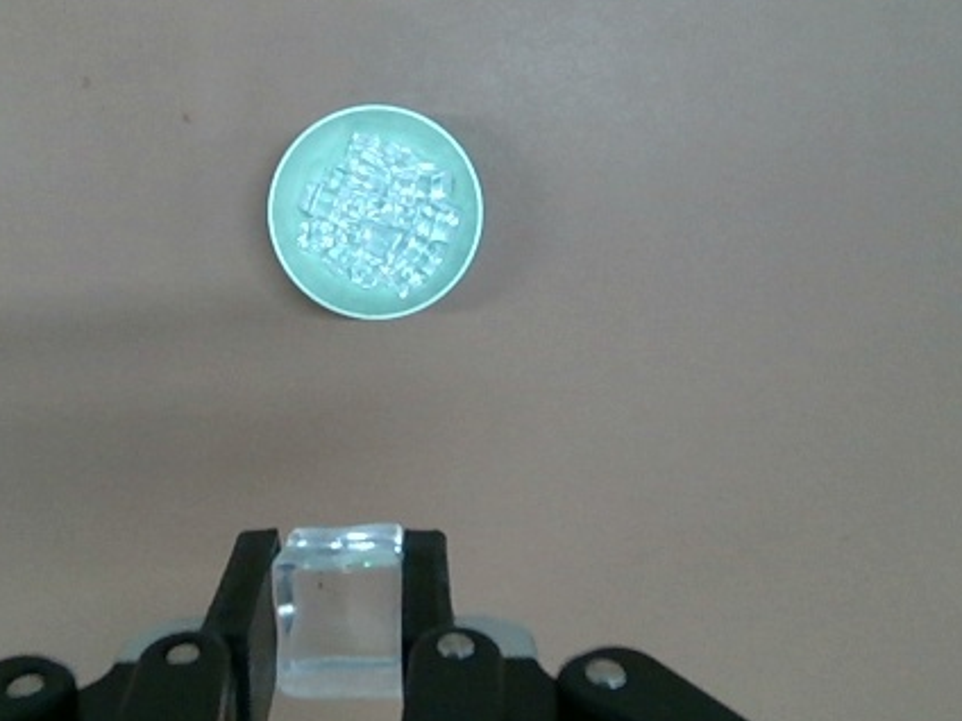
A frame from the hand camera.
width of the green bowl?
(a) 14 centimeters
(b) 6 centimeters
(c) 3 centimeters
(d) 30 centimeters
a
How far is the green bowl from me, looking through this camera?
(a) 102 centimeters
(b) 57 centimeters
b
